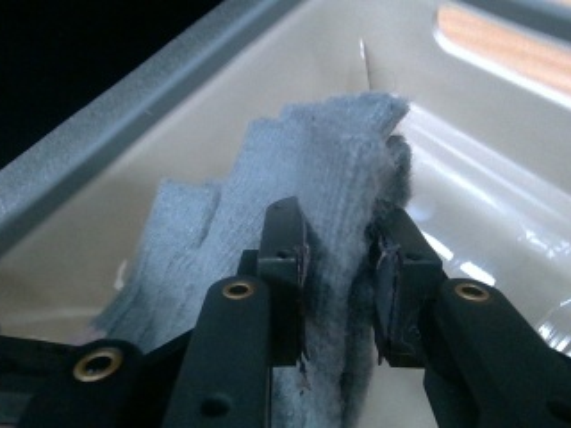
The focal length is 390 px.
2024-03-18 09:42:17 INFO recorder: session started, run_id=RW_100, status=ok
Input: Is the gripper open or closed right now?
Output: Partly closed, around grey fabric
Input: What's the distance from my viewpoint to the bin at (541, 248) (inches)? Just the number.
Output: 7.0
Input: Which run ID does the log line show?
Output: RW_100
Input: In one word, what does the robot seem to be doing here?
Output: Grasping
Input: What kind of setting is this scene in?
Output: It looks like the inside of a pale, glossy plastic bin with a handle opening in its side.
